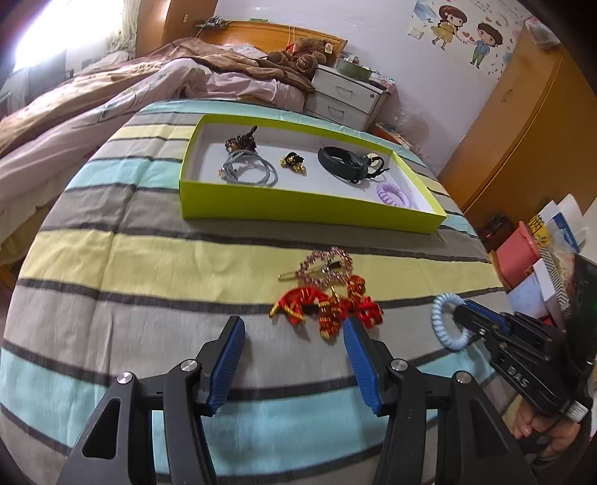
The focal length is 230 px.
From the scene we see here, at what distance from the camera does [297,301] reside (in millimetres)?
140

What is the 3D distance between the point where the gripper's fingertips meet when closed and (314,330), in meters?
0.017

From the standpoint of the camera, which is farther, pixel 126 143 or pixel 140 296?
pixel 126 143

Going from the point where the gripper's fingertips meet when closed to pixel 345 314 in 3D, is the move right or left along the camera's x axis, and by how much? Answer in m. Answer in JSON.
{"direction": "right", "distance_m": 0.032}

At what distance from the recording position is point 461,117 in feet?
3.456

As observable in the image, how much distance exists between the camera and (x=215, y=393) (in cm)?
6.6

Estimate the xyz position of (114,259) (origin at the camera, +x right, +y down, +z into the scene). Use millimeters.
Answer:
(-122, -1, 119)

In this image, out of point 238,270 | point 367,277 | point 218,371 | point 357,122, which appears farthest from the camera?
point 357,122

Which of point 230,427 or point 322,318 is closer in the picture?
point 230,427

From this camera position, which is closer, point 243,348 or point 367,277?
point 243,348

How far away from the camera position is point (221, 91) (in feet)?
2.206

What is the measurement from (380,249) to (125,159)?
27.8 centimetres

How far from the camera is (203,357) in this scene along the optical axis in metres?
0.080

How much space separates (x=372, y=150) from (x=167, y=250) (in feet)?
1.004

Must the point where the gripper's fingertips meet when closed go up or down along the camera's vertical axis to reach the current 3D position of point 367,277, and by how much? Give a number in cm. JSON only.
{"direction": "up", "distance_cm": 2.1}

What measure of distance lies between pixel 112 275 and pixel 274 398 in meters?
0.125

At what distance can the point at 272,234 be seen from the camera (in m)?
0.174

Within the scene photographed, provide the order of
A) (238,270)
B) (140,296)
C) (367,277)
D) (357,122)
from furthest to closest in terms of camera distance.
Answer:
(357,122) → (367,277) → (238,270) → (140,296)

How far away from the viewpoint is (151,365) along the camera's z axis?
0.096 m

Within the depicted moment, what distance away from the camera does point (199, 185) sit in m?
0.138

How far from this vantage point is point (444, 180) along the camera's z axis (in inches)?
48.05

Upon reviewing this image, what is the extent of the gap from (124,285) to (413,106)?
1.791 meters

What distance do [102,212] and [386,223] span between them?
258mm

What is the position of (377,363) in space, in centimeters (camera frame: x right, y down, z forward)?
(3.1, 4.0, 7.8)

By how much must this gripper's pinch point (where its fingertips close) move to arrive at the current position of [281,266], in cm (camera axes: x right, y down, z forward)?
(-1.0, -3.1, 3.0)

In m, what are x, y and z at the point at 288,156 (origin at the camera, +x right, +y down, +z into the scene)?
(-0.008, -0.112, 0.228)
